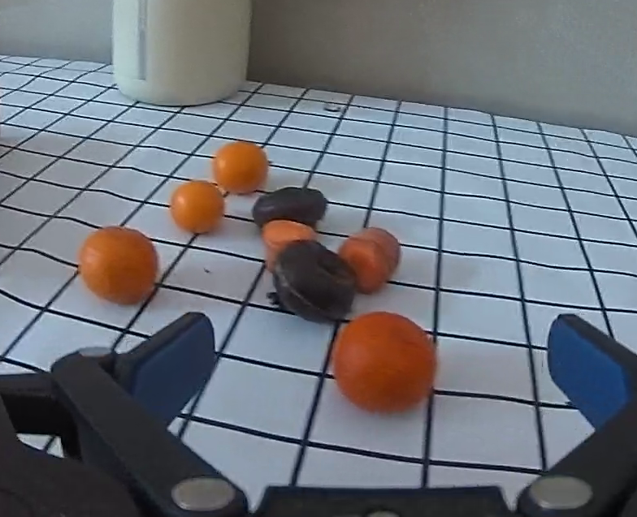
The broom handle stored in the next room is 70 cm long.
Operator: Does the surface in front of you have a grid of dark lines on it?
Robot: Yes, the white surface has a grid of dark lines.
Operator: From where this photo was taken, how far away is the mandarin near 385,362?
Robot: Roughly 0.233 metres
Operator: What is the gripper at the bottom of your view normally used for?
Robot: It is normally used for grasping and holding objects.
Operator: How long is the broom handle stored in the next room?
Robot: The broom handle is 70 cm long.
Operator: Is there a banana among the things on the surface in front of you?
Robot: No, there isn't.
